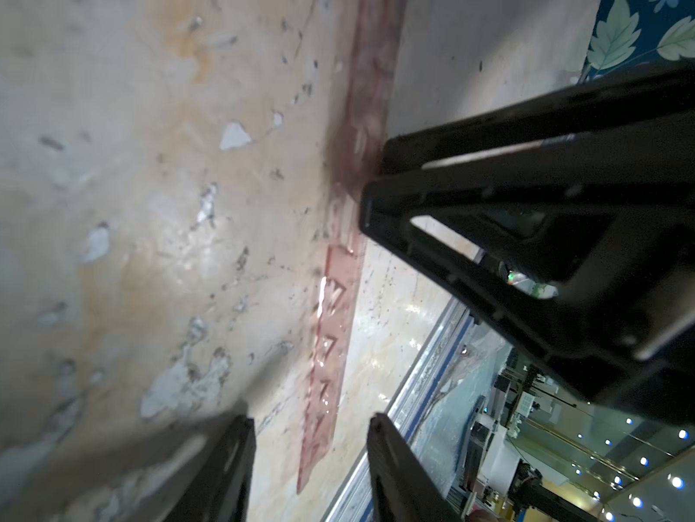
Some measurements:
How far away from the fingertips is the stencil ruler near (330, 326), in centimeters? about 3.6 centimeters
